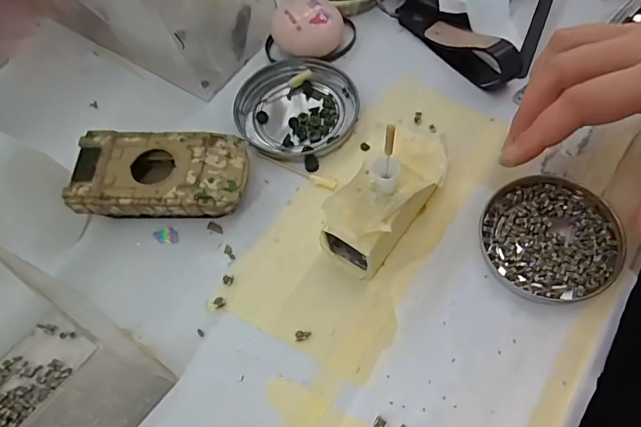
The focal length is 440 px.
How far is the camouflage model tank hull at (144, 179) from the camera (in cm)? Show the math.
Endpoints: (72, 173), (249, 176)
Real size ≈ 10.5 cm
Apparent size = √((249 − 72)² + (176 − 173)²) = 177 px
Distance = focal length × real size ÷ apparent size = 440 × 10.5 ÷ 177 = 26.1 cm
